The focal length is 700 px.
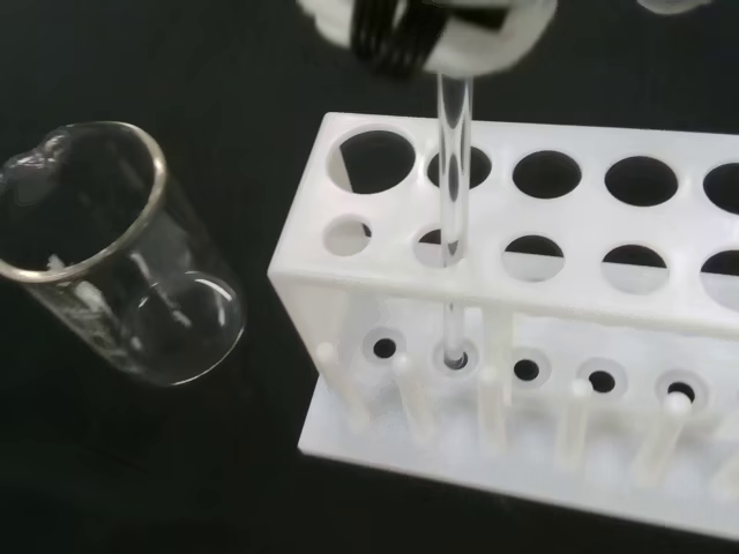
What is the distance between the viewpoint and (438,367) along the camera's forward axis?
0.287 m

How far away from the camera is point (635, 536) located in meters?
0.247

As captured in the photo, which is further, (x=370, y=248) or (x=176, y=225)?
(x=176, y=225)

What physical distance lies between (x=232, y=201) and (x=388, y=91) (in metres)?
0.104

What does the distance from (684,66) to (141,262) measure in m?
0.282

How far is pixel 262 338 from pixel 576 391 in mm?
146

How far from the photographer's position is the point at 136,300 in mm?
255

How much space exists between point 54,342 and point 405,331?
0.536 ft

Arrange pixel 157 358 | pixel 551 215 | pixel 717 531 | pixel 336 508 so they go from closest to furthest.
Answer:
1. pixel 551 215
2. pixel 717 531
3. pixel 336 508
4. pixel 157 358

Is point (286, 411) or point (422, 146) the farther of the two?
point (286, 411)

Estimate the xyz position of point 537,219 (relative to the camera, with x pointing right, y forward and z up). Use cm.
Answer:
(5.0, 21.7, 1.8)

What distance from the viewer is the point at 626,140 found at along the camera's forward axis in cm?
22.8

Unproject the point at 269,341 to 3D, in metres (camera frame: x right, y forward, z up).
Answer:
(-0.046, 0.311, -0.028)

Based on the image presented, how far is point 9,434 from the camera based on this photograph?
30.6 cm

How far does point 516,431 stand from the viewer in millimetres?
267

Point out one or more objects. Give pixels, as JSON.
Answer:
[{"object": "glass rod", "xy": [452, 196]}]

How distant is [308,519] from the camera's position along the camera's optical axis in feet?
0.875

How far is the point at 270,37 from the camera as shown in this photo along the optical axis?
1.380 ft
